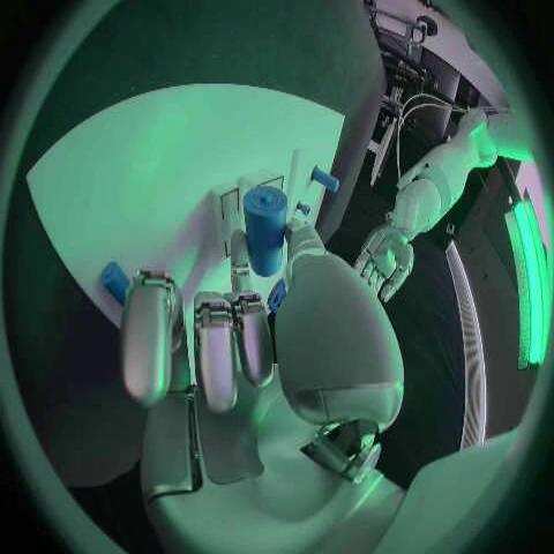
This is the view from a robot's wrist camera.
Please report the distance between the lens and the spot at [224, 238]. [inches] 5.2 inches
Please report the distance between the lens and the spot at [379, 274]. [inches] 11.2 inches
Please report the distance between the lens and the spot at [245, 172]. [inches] 5.0 inches
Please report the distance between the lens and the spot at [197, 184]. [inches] 3.8 inches
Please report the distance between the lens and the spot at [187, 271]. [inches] 5.0 inches
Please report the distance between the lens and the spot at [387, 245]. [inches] 10.4 inches
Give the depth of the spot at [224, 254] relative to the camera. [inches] 5.7 inches
